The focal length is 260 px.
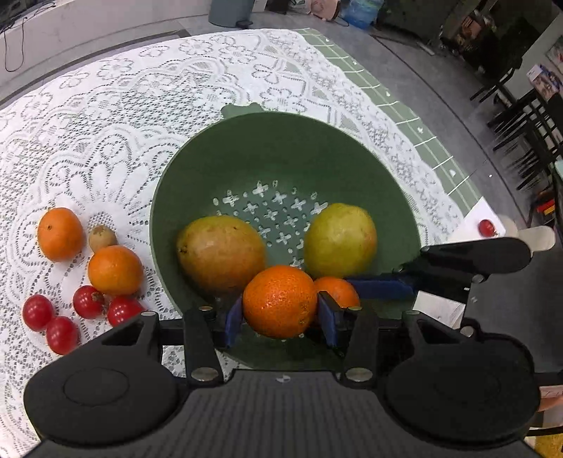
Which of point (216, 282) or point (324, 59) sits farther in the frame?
point (324, 59)

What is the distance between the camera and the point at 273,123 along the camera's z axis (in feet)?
0.683

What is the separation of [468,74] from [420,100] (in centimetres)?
269.9

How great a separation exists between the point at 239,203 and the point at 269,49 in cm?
33.7

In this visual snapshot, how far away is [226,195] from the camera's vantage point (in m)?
0.245

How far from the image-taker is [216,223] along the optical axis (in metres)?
0.171

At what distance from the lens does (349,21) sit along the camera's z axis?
5.496ft

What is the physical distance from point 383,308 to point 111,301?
0.694ft

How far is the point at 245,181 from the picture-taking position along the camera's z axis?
0.251 metres

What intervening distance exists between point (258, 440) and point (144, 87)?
15.26 inches

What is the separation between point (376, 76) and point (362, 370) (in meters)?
1.733

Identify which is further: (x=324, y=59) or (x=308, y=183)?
(x=324, y=59)

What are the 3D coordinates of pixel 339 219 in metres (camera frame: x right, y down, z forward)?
(0.045, -0.013, 0.205)

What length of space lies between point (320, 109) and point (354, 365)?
1.182 feet

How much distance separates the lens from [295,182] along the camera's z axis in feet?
0.870

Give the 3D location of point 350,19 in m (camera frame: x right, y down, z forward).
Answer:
(0.591, -1.875, 1.650)

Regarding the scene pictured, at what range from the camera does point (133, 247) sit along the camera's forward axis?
20.7 centimetres

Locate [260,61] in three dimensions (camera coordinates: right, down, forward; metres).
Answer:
(-0.036, -0.288, 0.367)

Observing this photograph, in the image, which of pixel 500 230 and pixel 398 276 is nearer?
pixel 398 276

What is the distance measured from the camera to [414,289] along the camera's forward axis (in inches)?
6.25

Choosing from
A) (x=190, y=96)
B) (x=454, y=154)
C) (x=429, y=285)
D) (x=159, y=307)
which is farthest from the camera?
(x=454, y=154)

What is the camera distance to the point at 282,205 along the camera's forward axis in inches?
10.50

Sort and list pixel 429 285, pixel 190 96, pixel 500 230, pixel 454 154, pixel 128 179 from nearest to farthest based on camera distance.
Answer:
pixel 429 285, pixel 128 179, pixel 190 96, pixel 500 230, pixel 454 154
